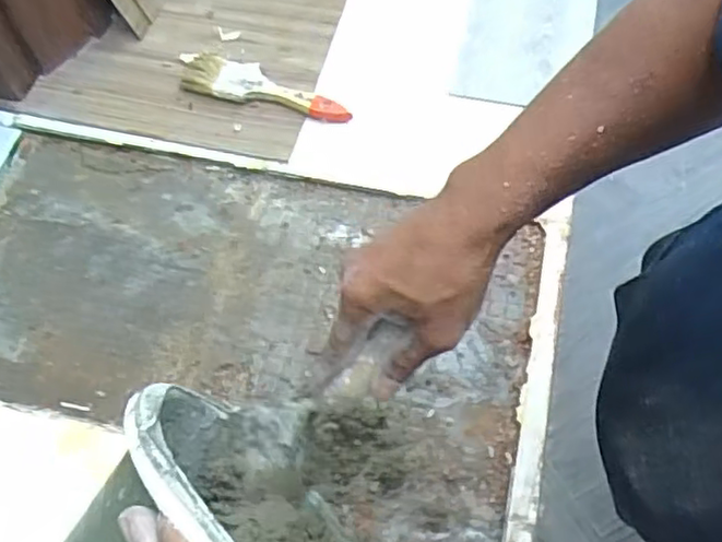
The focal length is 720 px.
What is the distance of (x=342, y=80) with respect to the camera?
794 mm

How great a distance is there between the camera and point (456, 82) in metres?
0.805

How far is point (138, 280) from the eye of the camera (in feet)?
2.314

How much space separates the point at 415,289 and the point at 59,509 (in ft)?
1.247

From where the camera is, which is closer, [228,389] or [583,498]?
[583,498]

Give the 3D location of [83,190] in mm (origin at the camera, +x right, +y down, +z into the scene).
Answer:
(-294, -85, 760)

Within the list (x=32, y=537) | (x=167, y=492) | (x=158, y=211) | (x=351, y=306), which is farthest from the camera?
(x=158, y=211)

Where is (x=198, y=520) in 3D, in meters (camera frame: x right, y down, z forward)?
(-0.064, 0.098, 0.282)

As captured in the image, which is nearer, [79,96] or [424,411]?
[424,411]

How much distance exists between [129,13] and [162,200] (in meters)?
0.240

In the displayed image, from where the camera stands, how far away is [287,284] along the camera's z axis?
70.1 cm

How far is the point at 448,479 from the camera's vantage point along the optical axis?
611 mm

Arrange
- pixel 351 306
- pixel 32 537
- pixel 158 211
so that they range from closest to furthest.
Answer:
pixel 351 306
pixel 32 537
pixel 158 211

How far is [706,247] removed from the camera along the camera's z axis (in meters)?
0.242

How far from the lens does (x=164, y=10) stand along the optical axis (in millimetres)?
862

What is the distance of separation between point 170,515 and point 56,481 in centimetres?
37.5

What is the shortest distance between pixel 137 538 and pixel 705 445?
0.214m

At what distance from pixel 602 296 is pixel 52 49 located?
0.650 m

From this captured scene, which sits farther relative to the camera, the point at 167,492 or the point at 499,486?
the point at 499,486

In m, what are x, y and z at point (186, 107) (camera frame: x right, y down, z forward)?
(-0.193, -0.181, 0.793)

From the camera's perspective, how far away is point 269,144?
2.540 feet

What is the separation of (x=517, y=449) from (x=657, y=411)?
1.310 feet

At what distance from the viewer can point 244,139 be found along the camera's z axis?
77.6 cm
